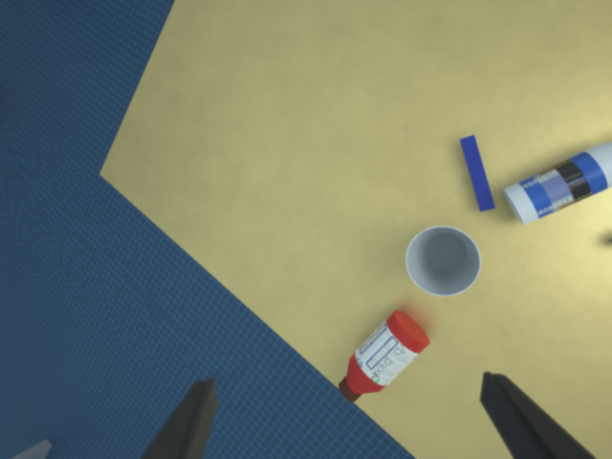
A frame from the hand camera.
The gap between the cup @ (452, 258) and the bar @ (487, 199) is 0.034 meters.
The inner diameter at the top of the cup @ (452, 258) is 0.069 meters.
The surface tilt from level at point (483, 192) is 0°.
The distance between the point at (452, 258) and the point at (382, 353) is 0.142 meters.
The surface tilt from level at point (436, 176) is 0°.
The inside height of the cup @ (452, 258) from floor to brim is 0.084 meters.
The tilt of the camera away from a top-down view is 23°.
